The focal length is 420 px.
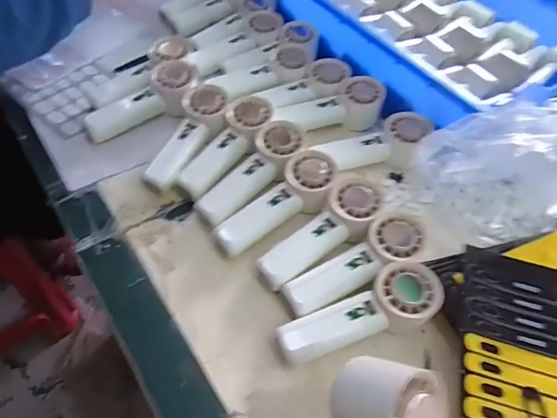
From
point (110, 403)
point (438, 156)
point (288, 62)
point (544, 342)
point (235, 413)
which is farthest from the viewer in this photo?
point (110, 403)

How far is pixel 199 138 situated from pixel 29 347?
0.895 metres

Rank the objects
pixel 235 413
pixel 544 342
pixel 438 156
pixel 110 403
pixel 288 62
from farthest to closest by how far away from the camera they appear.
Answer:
pixel 110 403
pixel 288 62
pixel 438 156
pixel 544 342
pixel 235 413

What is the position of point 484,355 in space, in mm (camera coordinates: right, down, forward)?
(184, 131, 383)

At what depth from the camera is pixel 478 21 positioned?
2.667 ft

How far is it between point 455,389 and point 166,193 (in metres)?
0.356

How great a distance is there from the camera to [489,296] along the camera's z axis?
1.394ft

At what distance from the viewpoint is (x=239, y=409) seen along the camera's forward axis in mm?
367

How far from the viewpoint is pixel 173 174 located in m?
0.493

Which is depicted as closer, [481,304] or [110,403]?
[481,304]

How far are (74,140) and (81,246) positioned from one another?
17.5 centimetres

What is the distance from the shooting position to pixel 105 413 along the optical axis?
3.226 feet

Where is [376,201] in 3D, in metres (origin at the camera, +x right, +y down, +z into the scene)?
(0.106, -0.008, 0.460)

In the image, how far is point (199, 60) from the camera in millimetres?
666

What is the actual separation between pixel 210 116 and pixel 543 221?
431 mm

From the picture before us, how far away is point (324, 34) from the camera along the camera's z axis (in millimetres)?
690

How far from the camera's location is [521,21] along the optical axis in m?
0.825

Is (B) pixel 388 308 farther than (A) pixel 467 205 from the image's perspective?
No

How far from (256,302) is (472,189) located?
0.993ft

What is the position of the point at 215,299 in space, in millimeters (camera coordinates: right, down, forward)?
(-63, 91, 421)

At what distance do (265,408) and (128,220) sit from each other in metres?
0.250

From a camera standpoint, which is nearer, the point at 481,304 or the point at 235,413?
the point at 235,413

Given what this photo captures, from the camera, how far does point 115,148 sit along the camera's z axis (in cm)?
55.6
